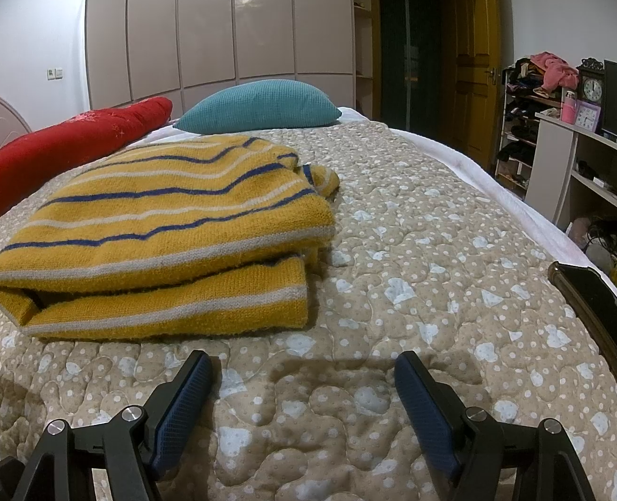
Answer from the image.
Pixel (310, 338) and the teal pillow at pixel (256, 105) are 693 millimeters apart.
In this image, the depth of the teal pillow at pixel (256, 105) is roughly 667 millimeters.
The distance from the camera to pixel (211, 200) is 156 millimeters.
